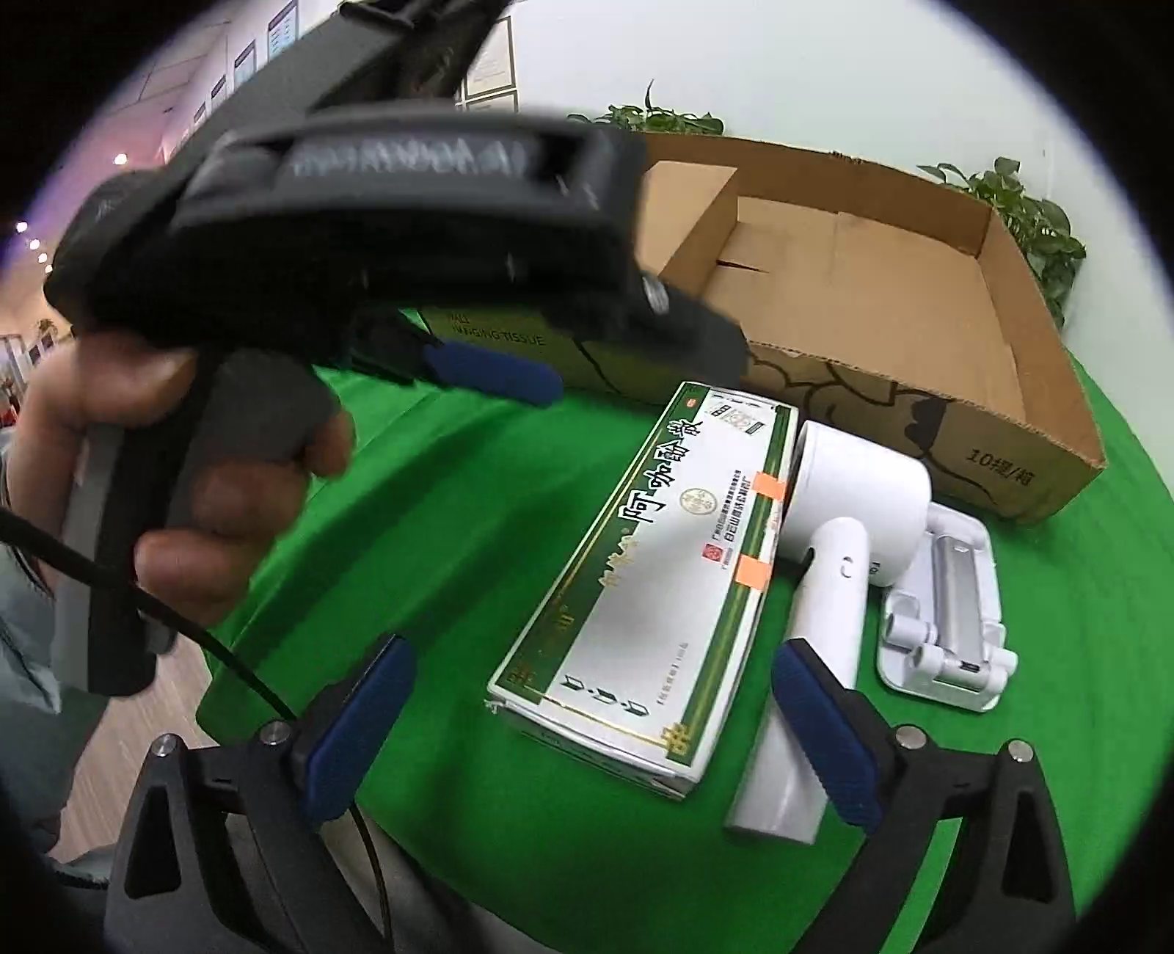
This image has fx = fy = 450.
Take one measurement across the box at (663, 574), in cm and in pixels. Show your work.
True size ≈ 5.5 cm
Opposite edges: (582, 541), (758, 613)
Apparent size = √((758 − 582)² + (613 − 541)²) = 190 px
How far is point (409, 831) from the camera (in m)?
0.104
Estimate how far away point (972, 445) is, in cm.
14.3
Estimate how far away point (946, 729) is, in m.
0.107
